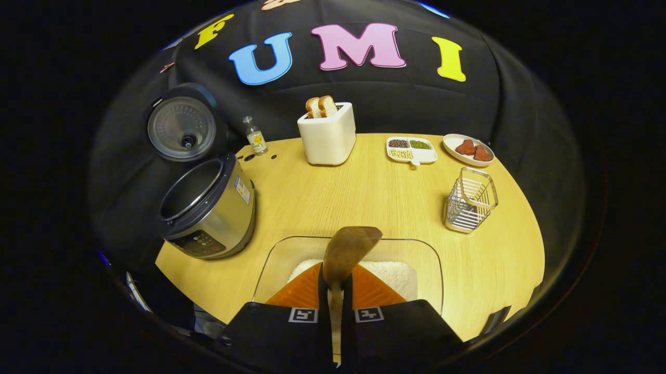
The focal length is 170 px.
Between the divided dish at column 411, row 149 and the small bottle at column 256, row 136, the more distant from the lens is the small bottle.
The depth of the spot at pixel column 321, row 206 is 37 cm.
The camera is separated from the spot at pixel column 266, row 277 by 25 cm.
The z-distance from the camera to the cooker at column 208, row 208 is 21 cm.
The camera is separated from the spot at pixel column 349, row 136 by 50 cm.
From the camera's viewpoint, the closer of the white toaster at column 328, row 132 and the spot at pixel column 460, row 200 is the spot at pixel column 460, row 200.
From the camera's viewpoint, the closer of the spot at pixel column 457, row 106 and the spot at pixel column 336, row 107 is the spot at pixel column 336, row 107.
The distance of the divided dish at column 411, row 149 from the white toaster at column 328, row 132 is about 27 cm.
